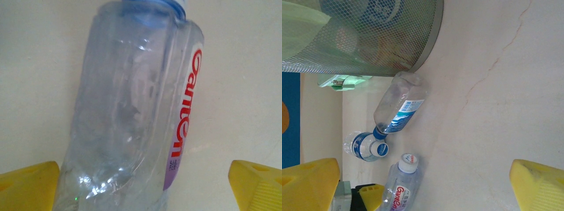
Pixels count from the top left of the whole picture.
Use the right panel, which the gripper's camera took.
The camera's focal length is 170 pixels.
Give the depth of the small blue-capped bottle at (366, 146) relative to the camera. (Unit: centimetres)
=> Roughly 36.6 centimeters
Estimate the real-world distance between the small blue-capped bottle at (366, 146) and the spot at pixel (435, 62). (Unit: centimetres)
=> Roughly 22.6 centimeters
How far away does the longer blue-labelled bottle at (398, 108) sit from the point where this was shot (centimetres)?
=> Roughly 28.1 centimeters
Along the viewing direction, how far away is the spot at pixel (340, 18) (centimetres)?
=> Roughly 18.9 centimeters
What's the camera depth reading for the spot at pixel (542, 123) (centimetres)?
=> Roughly 17.2 centimeters
how far away is the spot at pixel (435, 62) from the camera in this shot
(Unit: centimetres)
=> Roughly 28.5 centimeters
